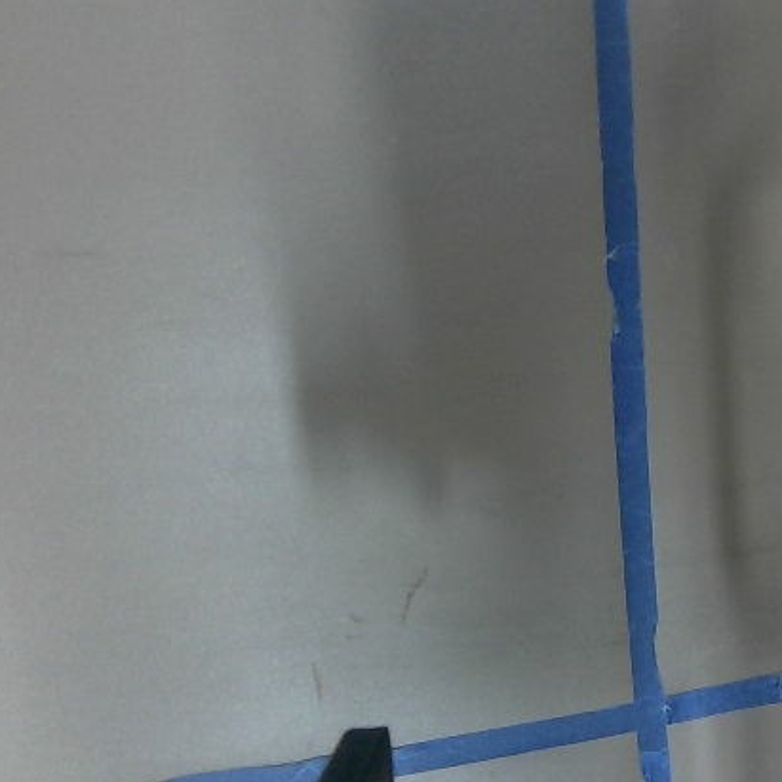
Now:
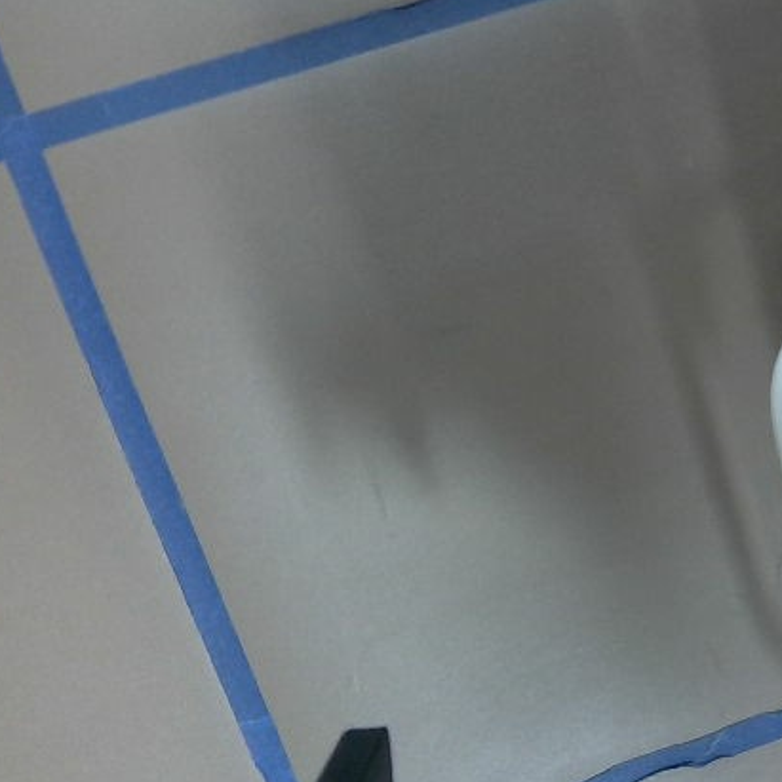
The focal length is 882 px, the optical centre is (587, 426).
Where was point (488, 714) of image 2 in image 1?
[41, 691]
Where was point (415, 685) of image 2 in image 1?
out of view
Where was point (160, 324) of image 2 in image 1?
out of view
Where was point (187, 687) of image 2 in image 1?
out of view
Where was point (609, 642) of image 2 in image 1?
[201, 640]
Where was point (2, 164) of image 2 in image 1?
out of view
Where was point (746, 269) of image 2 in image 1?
[440, 275]
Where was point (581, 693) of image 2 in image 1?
[156, 689]
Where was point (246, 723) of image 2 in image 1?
out of view
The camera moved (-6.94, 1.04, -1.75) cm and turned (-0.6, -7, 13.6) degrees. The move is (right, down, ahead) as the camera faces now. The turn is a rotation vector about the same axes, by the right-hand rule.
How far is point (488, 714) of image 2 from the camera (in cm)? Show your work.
Same point in image 1: (41, 691)
Lens distortion: small
Without the rotation = (41, 691) rotated by (0.6, 7, -13.6) degrees = (251, 767)
Disparity in x = 251 - 488 = -237 px
Pixels from centre = 251 - 587 = -336 px
Depth = (focal length * move right - pixels from centre * move ahead) / disparity = (882 * (-6.94) - (-336) * (-1.75)) / (-237) = (-6121.08 - 588) / (-237) = -6709.08 / (-237) = 28.3 cm
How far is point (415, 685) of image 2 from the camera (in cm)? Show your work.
Same point in image 1: out of view, so can't triangulate
Depth by eye: about 27.7 cm
